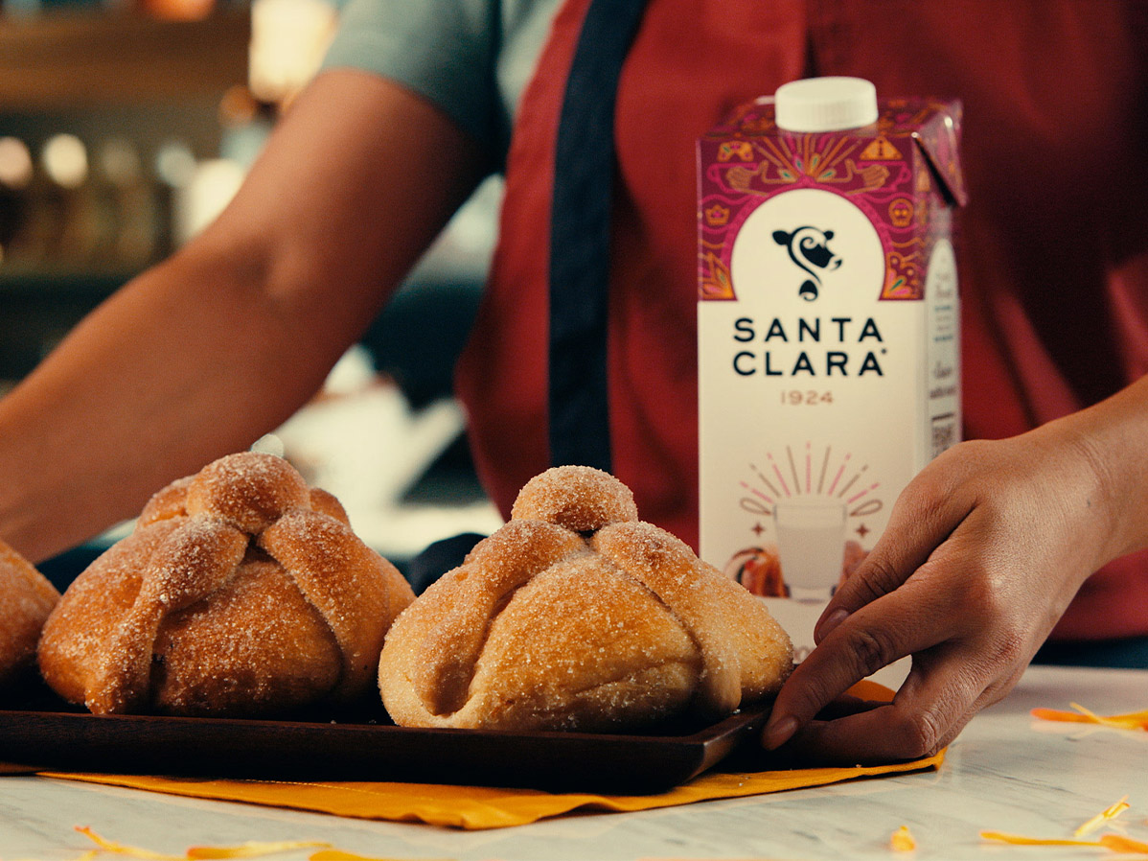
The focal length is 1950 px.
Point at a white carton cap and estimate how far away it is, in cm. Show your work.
Pixel: (825, 104)
Edge pixels: (775, 106), (876, 101)
Span in pixels = sqrt((876 - 775)**2 + (106 - 101)**2) = 101 px
Physical span ~ 3.6 cm
Depth = focal length * physical span / span in pixels = 1950 * 3.6 / 101 = 69.5 cm
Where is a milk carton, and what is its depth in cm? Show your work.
Pixel: (822, 331)
Edge pixels: (799, 657), (850, 79)
Span in pixels = sqrt((850 - 799)**2 + (657 - 79)**2) = 580 px
Physical span ~ 21.1 cm
Depth = focal length * physical span / span in pixels = 1950 * 21.1 / 580 = 70.9 cm
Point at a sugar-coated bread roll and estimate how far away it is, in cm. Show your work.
Pixel: (579, 624)
Edge pixels: (389, 635), (769, 615)
Span in pixels = sqrt((769 - 389)**2 + (635 - 615)**2) = 381 px
Physical span ~ 11.3 cm
Depth = focal length * physical span / span in pixels = 1950 * 11.3 / 381 = 57.8 cm
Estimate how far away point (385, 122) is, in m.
1.020
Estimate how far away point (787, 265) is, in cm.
70.6
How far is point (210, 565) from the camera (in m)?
0.614
